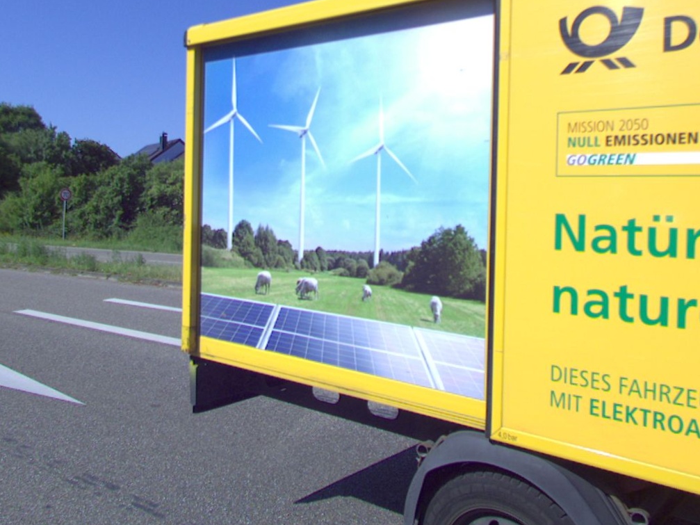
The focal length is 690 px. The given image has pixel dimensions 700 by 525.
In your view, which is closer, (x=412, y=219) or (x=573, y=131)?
(x=573, y=131)

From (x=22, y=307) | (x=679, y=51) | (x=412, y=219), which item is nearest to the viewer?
(x=679, y=51)

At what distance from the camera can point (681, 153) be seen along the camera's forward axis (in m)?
1.93

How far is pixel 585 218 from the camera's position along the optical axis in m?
2.10

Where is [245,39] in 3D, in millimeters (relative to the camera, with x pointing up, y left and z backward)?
(942, 458, -2913)

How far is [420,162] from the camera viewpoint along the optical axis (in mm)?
2406

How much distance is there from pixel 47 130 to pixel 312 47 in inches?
2717

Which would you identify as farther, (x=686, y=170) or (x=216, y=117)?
(x=216, y=117)

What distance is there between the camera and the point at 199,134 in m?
3.13

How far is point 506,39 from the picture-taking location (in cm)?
220

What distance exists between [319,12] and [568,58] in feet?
3.15

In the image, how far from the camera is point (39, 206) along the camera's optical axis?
136 feet

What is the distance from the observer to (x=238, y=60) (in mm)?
2946

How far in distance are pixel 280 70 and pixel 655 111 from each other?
4.75 ft

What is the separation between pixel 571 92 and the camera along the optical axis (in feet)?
6.89

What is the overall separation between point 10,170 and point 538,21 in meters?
63.2

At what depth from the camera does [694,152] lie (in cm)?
191

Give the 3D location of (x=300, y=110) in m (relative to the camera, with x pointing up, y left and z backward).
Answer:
(0.60, 0.20, -2.77)

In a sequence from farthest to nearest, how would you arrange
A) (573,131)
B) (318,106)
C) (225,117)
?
(225,117) → (318,106) → (573,131)

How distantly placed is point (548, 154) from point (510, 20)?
42cm

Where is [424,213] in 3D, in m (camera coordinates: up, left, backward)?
(0.17, -0.25, -2.39)

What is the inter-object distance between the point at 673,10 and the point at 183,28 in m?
2.01
